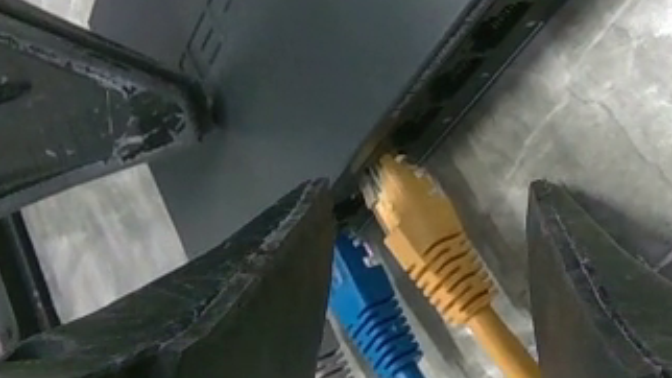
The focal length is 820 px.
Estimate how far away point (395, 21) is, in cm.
13.7
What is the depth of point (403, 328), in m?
0.171
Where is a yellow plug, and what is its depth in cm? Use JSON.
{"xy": [428, 243], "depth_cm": 15.2}
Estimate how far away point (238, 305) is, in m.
0.090
